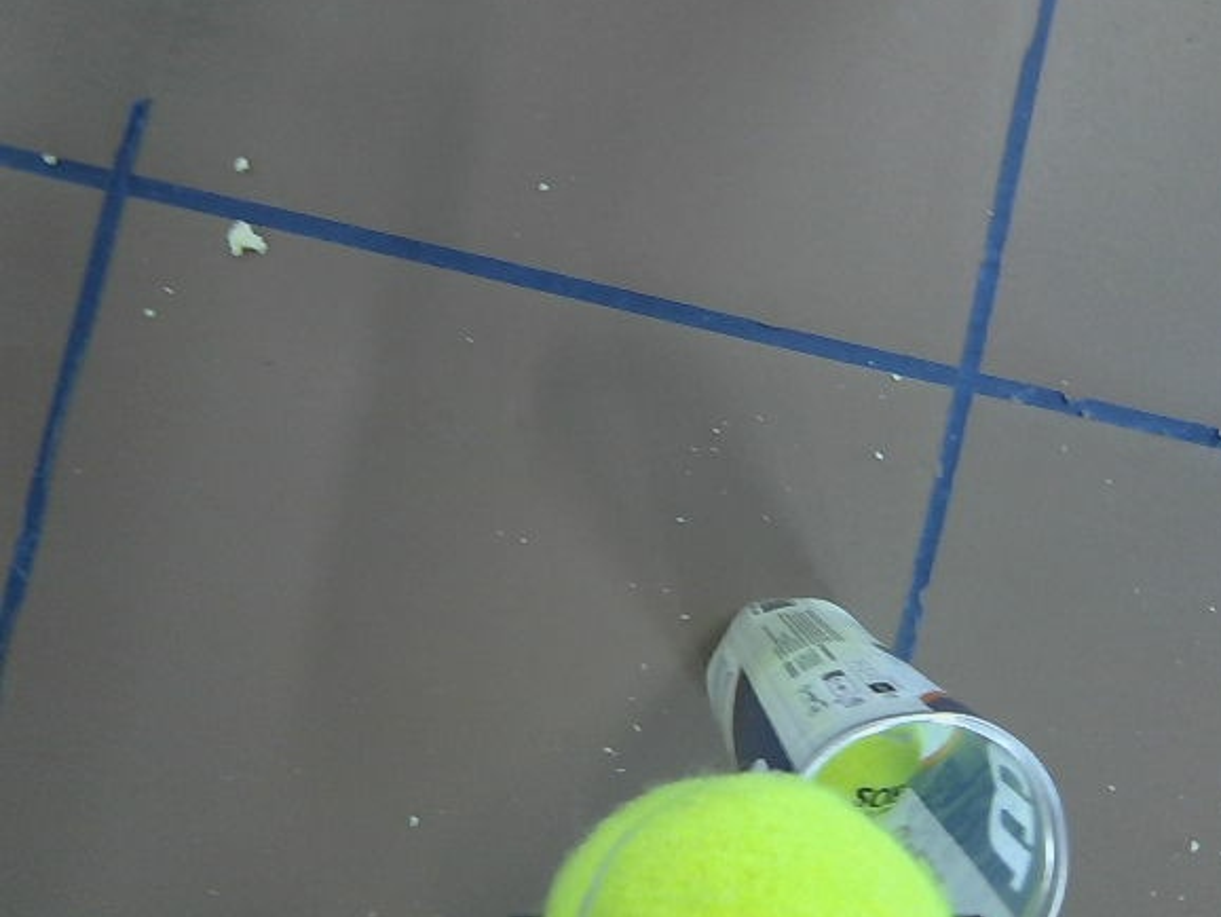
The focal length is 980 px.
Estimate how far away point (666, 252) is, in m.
0.455
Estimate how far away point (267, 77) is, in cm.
44.6
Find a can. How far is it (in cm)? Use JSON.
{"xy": [814, 700], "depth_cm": 28.6}
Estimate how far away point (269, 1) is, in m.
0.446
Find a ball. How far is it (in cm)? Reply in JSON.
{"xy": [753, 850], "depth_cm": 14.6}
